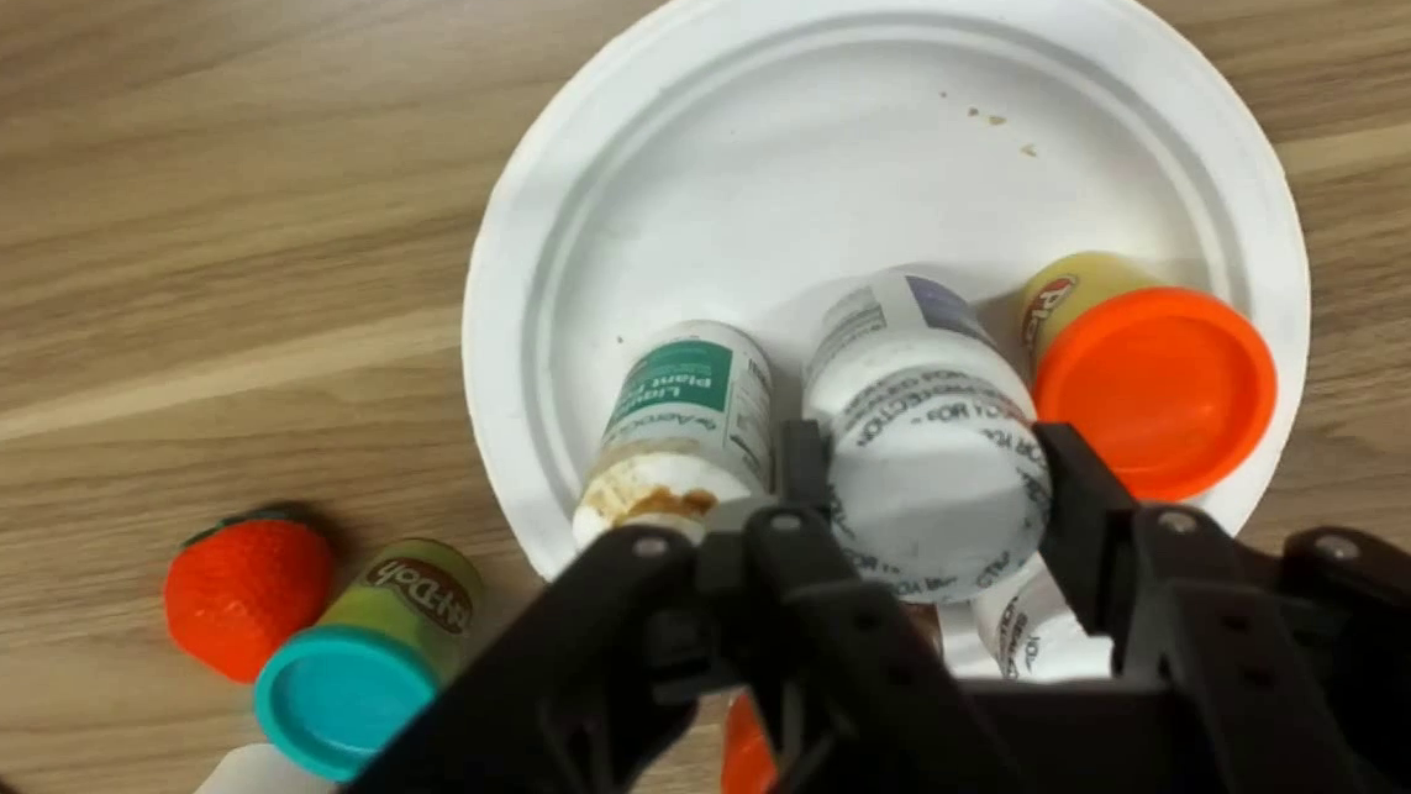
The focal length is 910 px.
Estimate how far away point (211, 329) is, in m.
0.261
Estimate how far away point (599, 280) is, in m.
0.245
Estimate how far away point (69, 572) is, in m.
0.297
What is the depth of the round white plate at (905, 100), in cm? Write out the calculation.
Physical span ~ 20.3 cm
Edge pixels: (469, 275), (1295, 217)
Span in pixels = sqrt((1295 - 469)**2 + (275 - 217)**2) = 828 px
Distance from the camera = focal length * physical span / span in pixels = 910 * 20.3 / 828 = 22.3 cm
